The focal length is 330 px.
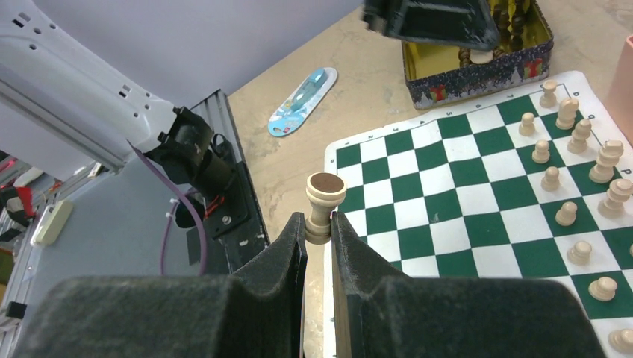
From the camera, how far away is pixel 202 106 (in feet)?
2.43

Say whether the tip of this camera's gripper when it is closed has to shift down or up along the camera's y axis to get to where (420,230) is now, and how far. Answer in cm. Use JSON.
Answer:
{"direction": "down", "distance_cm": 3.7}

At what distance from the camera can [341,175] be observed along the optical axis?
1.500 ft

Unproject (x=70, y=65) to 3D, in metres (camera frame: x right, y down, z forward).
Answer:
(-0.275, -0.130, 0.349)

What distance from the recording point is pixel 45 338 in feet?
0.10

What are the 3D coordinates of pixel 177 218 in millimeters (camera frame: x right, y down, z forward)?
(-248, 59, 551)

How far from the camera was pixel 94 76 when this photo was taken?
1.202 ft

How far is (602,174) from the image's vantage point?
0.995ft

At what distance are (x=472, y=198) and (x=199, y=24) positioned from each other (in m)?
0.59

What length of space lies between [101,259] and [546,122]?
727 mm

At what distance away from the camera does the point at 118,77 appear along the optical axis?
1.271ft

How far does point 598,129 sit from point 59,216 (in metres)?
0.95

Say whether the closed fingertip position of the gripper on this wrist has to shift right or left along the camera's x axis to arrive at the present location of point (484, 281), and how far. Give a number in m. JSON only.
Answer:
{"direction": "right", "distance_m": 0.019}

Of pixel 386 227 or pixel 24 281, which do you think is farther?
pixel 24 281

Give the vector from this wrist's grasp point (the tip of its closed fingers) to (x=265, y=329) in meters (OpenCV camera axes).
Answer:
(-0.008, 0.009, -0.097)

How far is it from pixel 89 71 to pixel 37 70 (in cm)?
4.4

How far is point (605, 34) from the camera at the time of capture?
1.303 ft

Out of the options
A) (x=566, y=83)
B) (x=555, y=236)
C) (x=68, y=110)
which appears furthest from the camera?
(x=68, y=110)

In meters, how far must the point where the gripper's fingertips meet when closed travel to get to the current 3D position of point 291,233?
0.04

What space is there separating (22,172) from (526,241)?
145.8 cm

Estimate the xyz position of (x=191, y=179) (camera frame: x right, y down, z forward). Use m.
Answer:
(-0.192, -0.007, 0.473)

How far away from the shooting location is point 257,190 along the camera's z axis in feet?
1.70

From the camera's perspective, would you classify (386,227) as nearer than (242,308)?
No

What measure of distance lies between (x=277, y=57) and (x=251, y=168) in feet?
1.01

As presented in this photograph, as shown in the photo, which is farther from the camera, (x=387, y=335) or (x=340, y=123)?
(x=340, y=123)

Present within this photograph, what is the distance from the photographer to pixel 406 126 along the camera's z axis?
0.45 metres

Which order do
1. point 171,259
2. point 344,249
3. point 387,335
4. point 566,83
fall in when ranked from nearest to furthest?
point 387,335 < point 344,249 < point 566,83 < point 171,259
